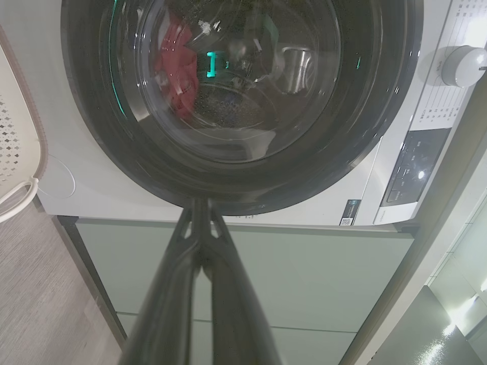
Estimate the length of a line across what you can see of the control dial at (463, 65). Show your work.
True span ≈ 5.8 cm
Edge pixels: (460, 87), (467, 45)
Span in the image = √((467 − 460)² + (87 − 45)²) = 43 px
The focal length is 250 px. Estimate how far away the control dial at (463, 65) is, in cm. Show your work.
Depth = focal length × true span ÷ span in the image = 250 × 5.8 ÷ 43 = 33.7 cm
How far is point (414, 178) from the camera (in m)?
0.47
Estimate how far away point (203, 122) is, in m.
0.50
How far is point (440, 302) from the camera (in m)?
1.38
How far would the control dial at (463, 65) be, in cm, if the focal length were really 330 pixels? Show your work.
Depth = focal length × true span ÷ span in the image = 330 × 5.8 ÷ 43 = 44.5 cm
